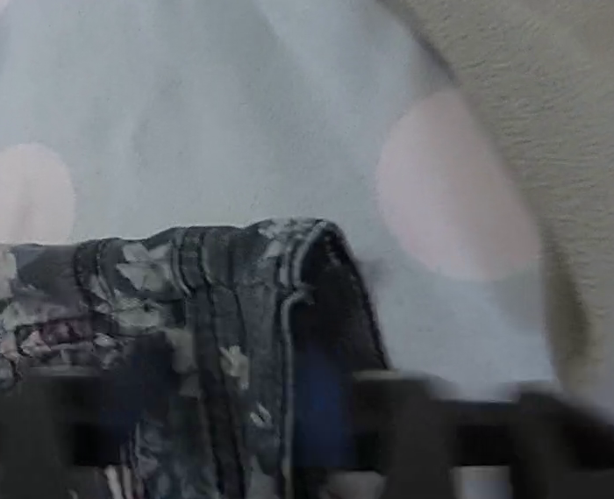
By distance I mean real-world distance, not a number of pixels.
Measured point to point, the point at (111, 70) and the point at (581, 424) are 22 cm apart.
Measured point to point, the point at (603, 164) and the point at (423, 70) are 9 cm apart.
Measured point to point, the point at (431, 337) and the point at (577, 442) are 10 cm apart.
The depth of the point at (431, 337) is 18 cm.
